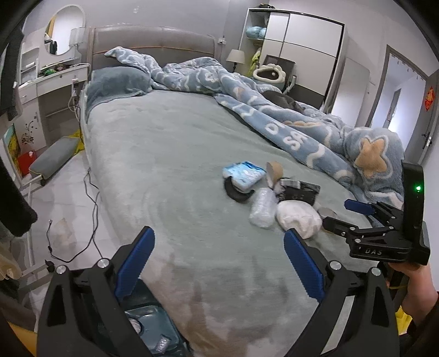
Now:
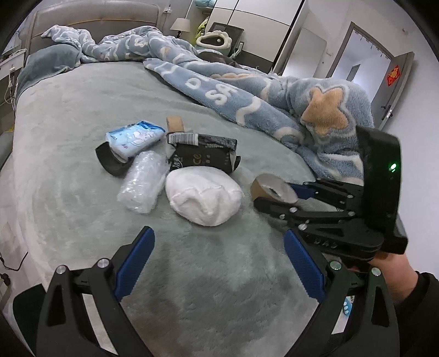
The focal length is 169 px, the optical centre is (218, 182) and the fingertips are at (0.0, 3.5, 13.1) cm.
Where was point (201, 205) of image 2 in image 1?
[300, 225]
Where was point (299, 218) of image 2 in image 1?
[357, 234]
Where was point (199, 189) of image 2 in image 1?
[300, 215]
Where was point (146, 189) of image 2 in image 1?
[270, 212]
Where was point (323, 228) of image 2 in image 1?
[372, 240]
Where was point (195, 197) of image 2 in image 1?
[297, 220]
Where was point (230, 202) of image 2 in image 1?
[315, 225]
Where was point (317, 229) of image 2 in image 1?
[368, 241]
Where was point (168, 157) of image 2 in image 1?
[277, 193]
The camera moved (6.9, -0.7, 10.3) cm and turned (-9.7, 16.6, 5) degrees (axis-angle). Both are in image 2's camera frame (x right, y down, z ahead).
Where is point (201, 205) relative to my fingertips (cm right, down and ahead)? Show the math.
Same point in image 1: (300, 225)
Lens distortion: too large to triangulate
Estimated depth ≈ 13.8 cm
Right of the camera = (x - centre x) × depth / focal length = (201 - 218) × 13.8 / 169 = -1.4 cm
Down from the camera = (y - centre y) × depth / focal length = (205 - 182) × 13.8 / 169 = 1.9 cm
From the fingertips = (right, down, depth) - fingertips = (-1.4, 1.9, 13.8) - (0.0, 3.5, 13.1) = (-1.4, -1.6, 0.7) cm
Between the fingers? maybe
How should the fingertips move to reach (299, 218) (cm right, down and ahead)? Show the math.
Same point in image 1: (357, 234)
Lens distortion: too large to triangulate
Estimated depth ≈ 13.7 cm
Right of the camera ≈ 7.3 cm
Down from the camera ≈ 3.3 cm
From the fingertips = (right, down, depth) - fingertips = (7.3, 3.3, 13.7) - (0.0, 3.5, 13.1) = (7.3, -0.2, 0.6) cm
Between the fingers? no
